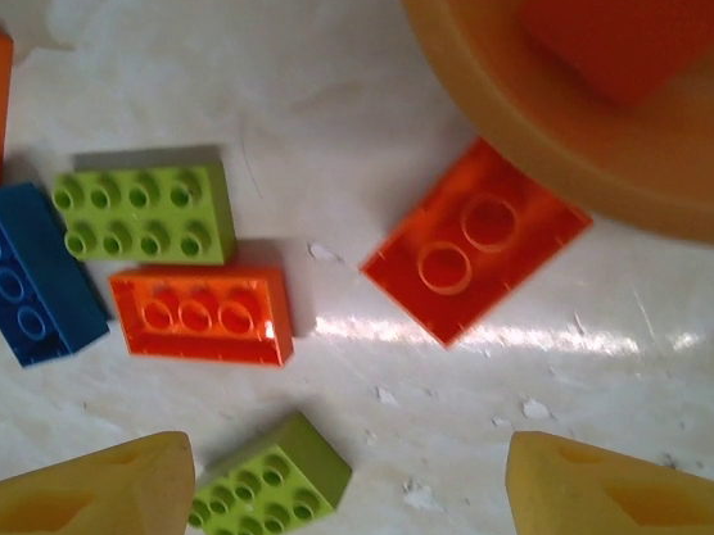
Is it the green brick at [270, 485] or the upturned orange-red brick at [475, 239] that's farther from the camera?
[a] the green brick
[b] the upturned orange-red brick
a
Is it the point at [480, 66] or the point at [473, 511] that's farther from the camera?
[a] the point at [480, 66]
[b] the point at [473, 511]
b
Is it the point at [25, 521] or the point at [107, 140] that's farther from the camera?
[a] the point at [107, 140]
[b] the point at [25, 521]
a
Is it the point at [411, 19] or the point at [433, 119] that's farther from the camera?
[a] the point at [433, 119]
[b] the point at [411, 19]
a
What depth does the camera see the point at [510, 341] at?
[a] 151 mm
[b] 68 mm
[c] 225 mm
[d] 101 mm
a
